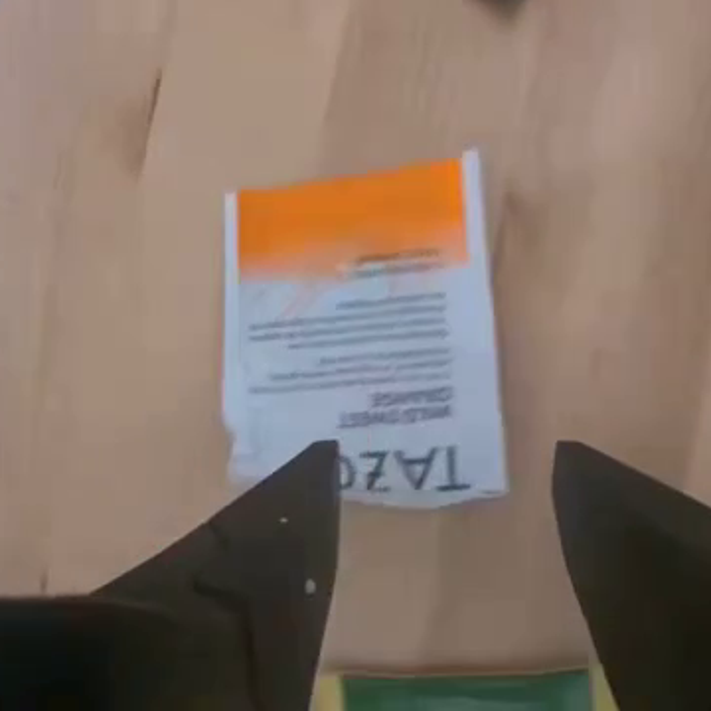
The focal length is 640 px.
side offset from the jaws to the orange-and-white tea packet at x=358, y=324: Left: 1.9 centimetres.
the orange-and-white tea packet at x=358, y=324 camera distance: 14.8 centimetres.
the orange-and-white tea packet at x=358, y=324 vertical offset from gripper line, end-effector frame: Up: 1.1 centimetres.
